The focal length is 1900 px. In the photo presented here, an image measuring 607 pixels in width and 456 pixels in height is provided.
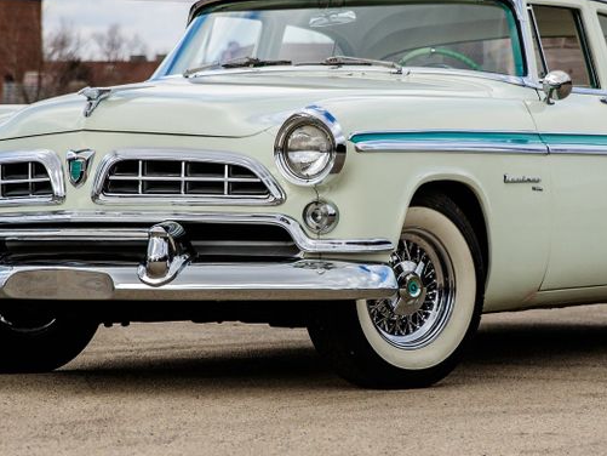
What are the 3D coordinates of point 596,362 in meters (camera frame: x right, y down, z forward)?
(1.40, 0.64, 9.07)

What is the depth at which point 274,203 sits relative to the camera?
23.4 feet

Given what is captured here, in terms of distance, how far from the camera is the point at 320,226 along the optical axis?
710 cm

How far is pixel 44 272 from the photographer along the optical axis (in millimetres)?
7218

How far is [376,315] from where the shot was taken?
24.7 ft

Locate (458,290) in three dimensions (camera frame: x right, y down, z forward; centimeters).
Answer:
(63, 25, 766)

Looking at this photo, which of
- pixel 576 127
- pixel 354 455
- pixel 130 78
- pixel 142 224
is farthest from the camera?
pixel 130 78

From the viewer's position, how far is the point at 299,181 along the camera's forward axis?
23.2ft

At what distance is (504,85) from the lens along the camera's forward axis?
8.40 metres

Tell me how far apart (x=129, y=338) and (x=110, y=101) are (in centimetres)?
283

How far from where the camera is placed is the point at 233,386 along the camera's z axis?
25.5 ft

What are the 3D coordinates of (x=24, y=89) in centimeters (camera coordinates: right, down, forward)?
(-596, -297, 4058)

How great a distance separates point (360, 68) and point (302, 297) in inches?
73.1

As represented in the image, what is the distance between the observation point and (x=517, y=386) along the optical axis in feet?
25.8

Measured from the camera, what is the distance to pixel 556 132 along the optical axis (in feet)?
27.6

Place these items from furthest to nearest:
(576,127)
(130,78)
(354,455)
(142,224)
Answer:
(130,78) > (576,127) > (142,224) > (354,455)

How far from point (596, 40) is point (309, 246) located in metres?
2.94

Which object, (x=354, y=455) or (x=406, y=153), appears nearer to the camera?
(x=354, y=455)

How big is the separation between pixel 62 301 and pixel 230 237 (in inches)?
29.8

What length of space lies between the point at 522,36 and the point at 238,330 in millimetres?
2879

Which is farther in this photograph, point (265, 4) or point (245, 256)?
point (265, 4)

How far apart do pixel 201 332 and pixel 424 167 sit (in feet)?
11.1

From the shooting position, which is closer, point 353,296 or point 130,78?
point 353,296
